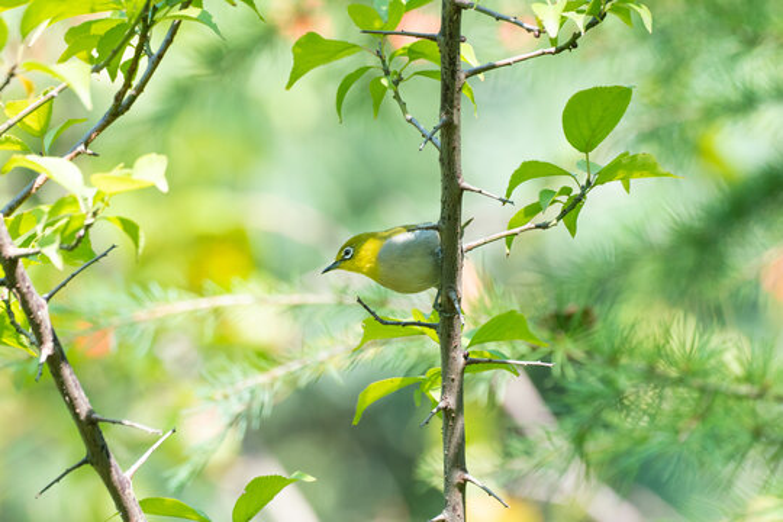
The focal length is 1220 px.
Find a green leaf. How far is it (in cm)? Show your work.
Position in the image: (505, 329)
Edges: (473, 334), (545, 342)
Size in pixels = sqrt((545 - 473)^2 + (342 - 334)^2) = 72 px
Physical size ≈ 3.9 cm
Distance from the camera = focal length * physical size / size in pixels = 1220 * 3.9 / 72 = 66.1 cm
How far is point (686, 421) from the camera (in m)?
1.10
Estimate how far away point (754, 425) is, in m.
1.10
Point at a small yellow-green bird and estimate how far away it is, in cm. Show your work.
Position in the image: (395, 257)
Edges: (335, 257), (440, 257)
Size in pixels = 440 - 335 = 105 px
Physical size ≈ 7.7 cm
Distance from the camera = focal length * physical size / size in pixels = 1220 * 7.7 / 105 = 89.5 cm
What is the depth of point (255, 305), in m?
1.29
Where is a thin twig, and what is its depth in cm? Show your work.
Position in the image: (537, 52)
Edges: (466, 77), (605, 16)
Size in pixels = sqrt((605 - 466)^2 + (77 - 16)^2) = 152 px
Physical size ≈ 8.1 cm
Distance from the camera = focal length * physical size / size in pixels = 1220 * 8.1 / 152 = 65.0 cm
